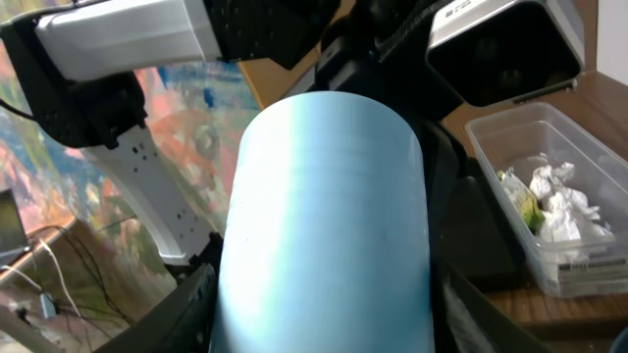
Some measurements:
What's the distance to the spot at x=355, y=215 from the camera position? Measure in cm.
8.3 centimetres
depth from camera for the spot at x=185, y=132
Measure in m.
1.045 metres
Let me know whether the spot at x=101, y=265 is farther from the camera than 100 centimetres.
yes
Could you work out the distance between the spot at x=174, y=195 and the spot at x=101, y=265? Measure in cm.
138.2 centimetres
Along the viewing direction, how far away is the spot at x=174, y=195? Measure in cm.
42.0 centimetres
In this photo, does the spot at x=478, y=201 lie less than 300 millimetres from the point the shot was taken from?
no
